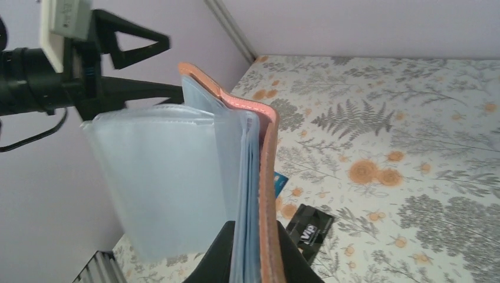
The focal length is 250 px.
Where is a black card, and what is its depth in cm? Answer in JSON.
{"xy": [311, 222], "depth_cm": 41.9}
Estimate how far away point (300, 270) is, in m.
0.059
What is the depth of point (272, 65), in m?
0.741
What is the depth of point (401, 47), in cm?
49.7
